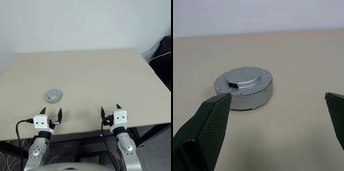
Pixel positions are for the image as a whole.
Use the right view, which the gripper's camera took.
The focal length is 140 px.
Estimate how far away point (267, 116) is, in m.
0.205
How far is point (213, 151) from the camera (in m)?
0.067
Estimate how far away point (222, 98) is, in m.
0.084
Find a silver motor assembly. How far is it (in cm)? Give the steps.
Pixel: (243, 87)
Endpoints: (214, 88), (272, 88)
Size in pixels = 272 - 214 = 58 px
True size ≈ 8.6 cm
Distance from the camera = focal length · true size / size in pixels = 140 · 8.6 / 58 = 20.8 cm
